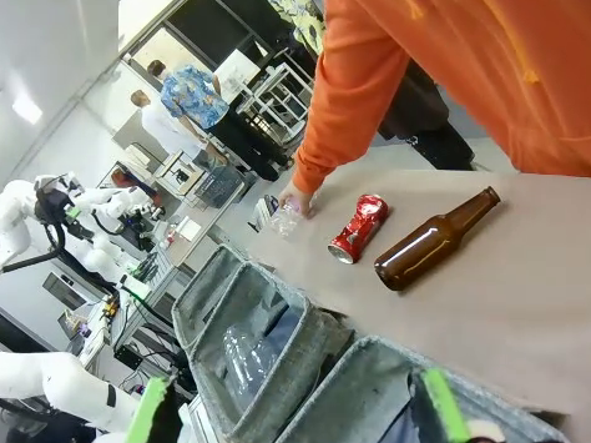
please estimate depth for the red can at column 358, row 227
Give it in mm. Just the number.
760
Looking at this photo, what's the depth of the surface at column 243, row 19? Give it in mm. Just the number.
5626
depth of the surface at column 412, row 116
Give it in mm. Just the number.
1583
Is it the Can basket at column 387, row 363 or the surface at column 203, row 391 that's farther from the camera?
surface at column 203, row 391
Is the distance from the camera to the surface at column 503, row 281 greater than the distance to the surface at column 24, row 162?
no
